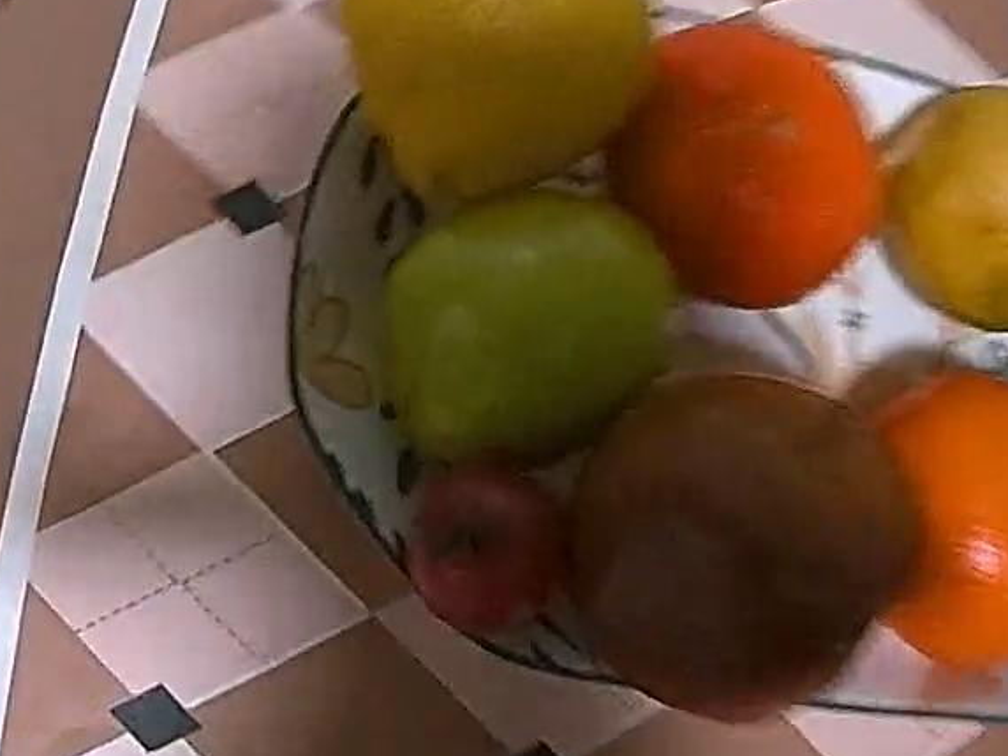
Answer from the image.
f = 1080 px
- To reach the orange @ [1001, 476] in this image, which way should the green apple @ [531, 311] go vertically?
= down
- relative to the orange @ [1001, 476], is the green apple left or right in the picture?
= left
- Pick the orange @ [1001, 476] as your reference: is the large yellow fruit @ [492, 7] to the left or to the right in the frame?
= left
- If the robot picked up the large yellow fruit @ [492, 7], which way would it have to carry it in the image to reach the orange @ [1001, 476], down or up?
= down
